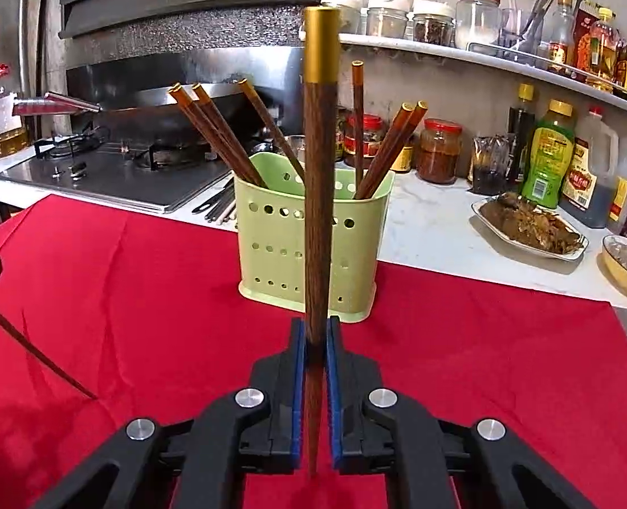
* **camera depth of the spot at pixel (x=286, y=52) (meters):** 0.734
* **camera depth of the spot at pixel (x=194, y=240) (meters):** 0.456
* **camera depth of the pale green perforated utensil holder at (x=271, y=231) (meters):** 0.319
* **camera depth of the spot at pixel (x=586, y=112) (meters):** 0.563
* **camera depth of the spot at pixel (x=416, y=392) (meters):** 0.274
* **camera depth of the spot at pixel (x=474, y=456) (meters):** 0.062
